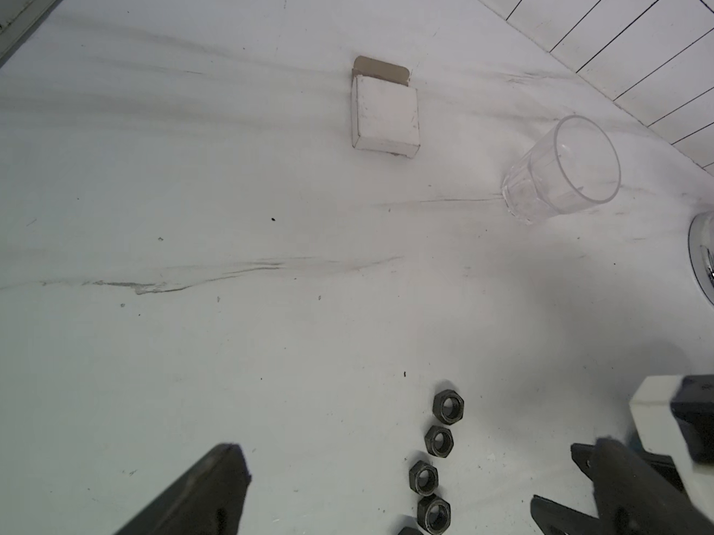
The z-distance from the camera to point <131, 175> is 28cm.
The range from the camera to point <687, 77> is 43cm.
Point <21, 229> has a depth from the camera of 26cm.
Along the camera's viewing axis, point <411, 46> is 38cm out.
